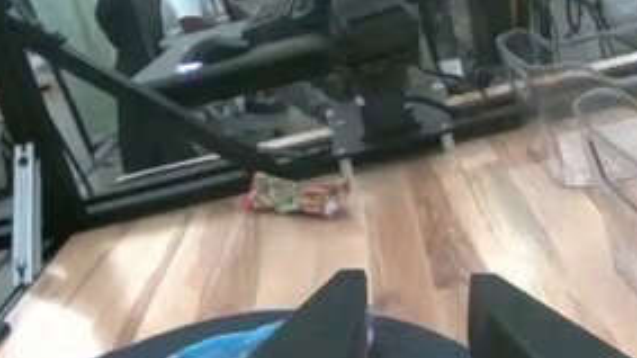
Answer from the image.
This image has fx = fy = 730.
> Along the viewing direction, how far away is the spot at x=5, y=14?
~72.6 centimetres
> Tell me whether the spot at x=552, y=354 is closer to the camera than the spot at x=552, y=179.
yes
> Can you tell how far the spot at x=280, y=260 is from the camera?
~60.3 centimetres
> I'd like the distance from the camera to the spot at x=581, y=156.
~60.2 centimetres
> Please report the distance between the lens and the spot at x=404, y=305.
~48.5 centimetres
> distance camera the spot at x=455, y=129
~75.5 centimetres
